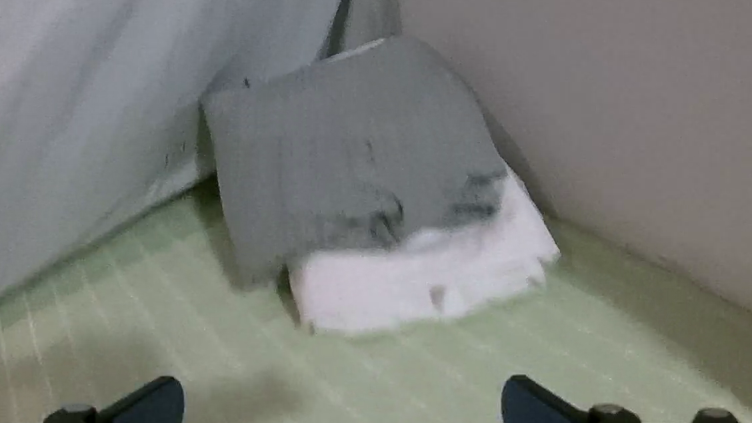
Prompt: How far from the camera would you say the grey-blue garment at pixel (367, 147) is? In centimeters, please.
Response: 44.3cm

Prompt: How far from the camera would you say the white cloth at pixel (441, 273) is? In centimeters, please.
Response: 39.6cm

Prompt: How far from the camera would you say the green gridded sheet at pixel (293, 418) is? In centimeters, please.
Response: 34.6cm

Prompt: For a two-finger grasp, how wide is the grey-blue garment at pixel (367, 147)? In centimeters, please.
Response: 26.5cm

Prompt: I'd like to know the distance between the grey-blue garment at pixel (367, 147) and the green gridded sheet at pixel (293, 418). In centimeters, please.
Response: 24.4cm

